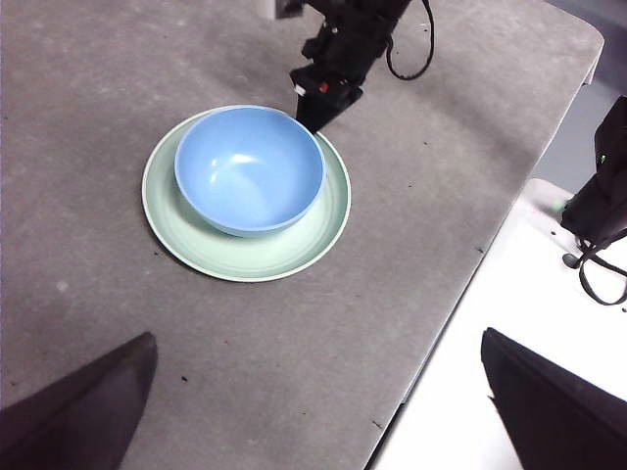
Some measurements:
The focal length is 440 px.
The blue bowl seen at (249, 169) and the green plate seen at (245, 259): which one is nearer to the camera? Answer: the green plate
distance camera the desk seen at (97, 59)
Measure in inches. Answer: ~21.9 inches
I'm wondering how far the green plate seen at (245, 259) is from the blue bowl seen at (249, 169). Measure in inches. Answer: ~4.5 inches
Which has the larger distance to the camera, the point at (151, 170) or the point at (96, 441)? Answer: the point at (151, 170)
